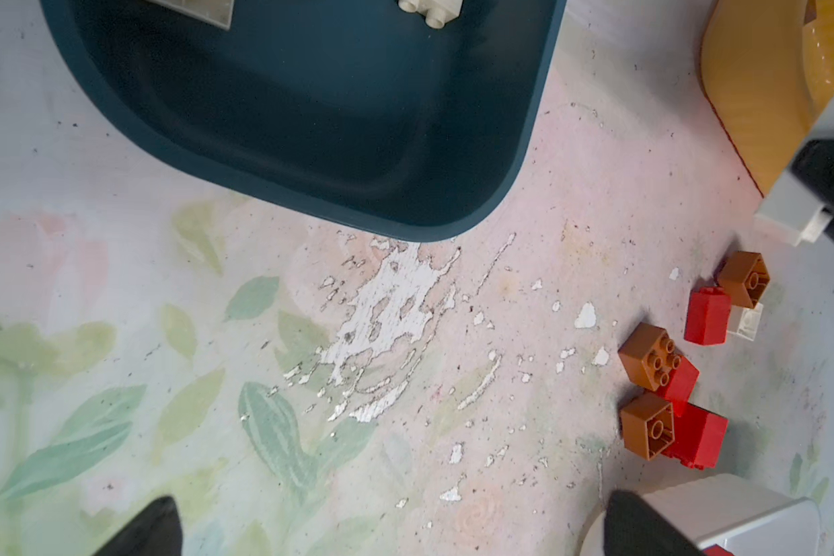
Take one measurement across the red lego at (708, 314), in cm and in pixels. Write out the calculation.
Real size ≈ 4.3 cm
Edge pixels: (704, 344), (712, 287)
Size in the image = √((712 - 704)² + (344 - 287)²) = 58 px
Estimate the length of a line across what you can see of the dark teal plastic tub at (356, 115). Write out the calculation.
Real size ≈ 17.0 cm
Edge pixels: (49, 26), (558, 26)
Size in the image = 558 - 49 = 509 px
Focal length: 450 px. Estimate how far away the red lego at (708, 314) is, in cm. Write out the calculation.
Distance = focal length · real size / size in the image = 450 · 4.3 / 58 = 33.4 cm
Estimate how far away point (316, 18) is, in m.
0.199
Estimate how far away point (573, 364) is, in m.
0.309
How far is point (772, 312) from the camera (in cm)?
43.5
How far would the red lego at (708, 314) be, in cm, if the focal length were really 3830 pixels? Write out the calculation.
Distance = focal length · real size / size in the image = 3830 · 4.3 / 58 = 283.9 cm
